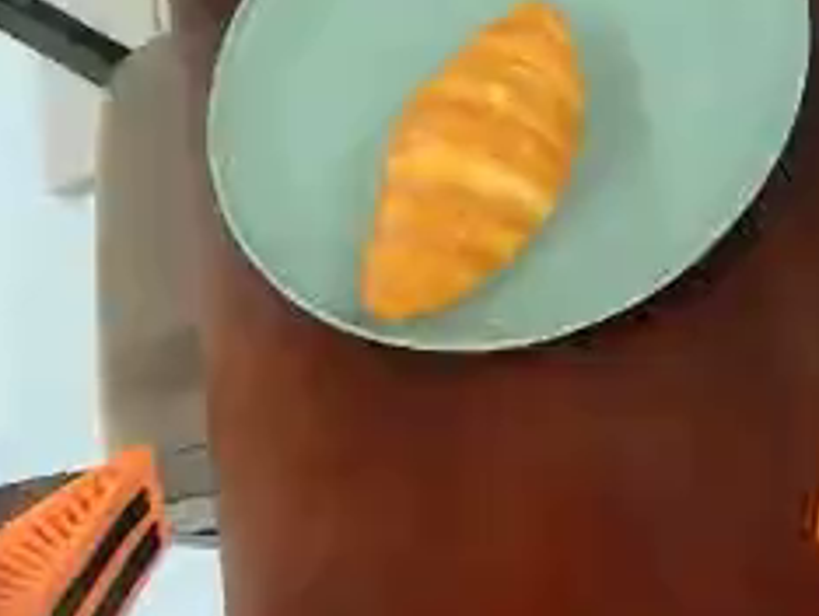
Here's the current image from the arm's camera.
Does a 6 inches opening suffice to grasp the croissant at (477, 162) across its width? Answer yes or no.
yes
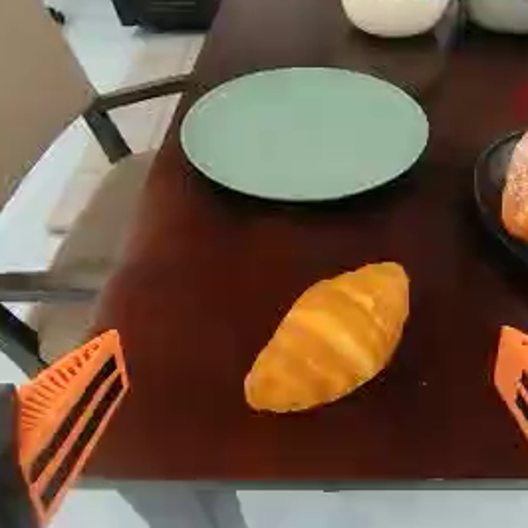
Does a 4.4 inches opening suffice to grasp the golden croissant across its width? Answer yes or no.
yes
